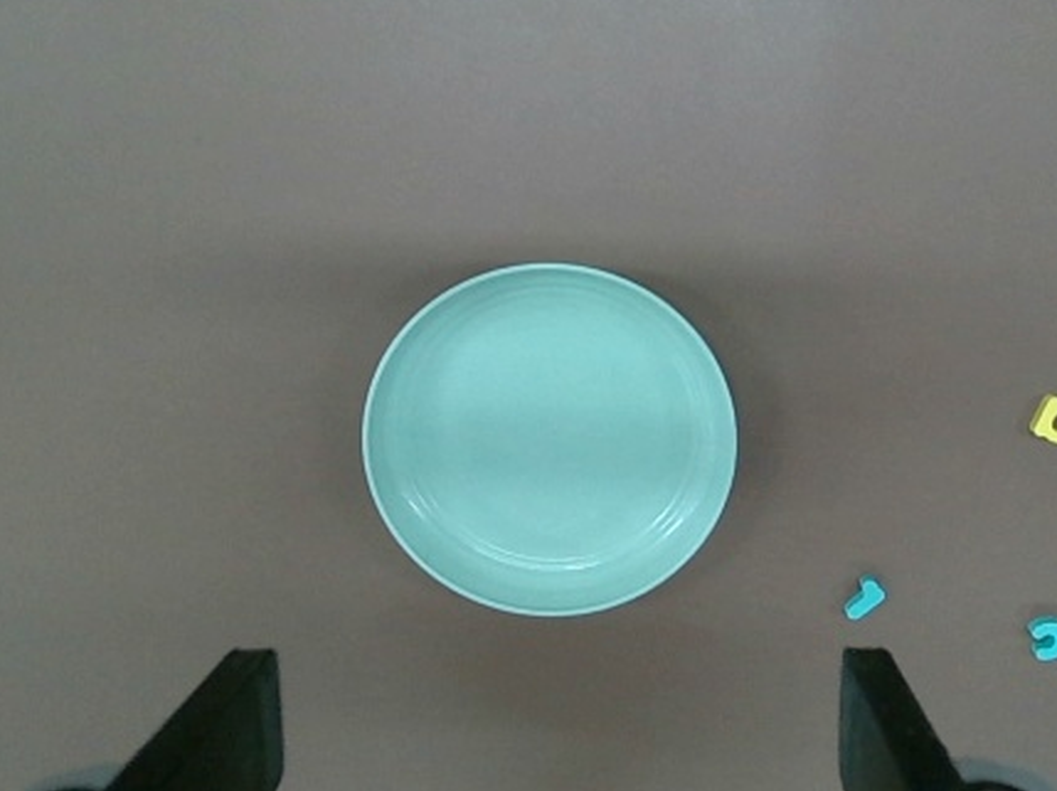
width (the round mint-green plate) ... 19.7 centimeters.
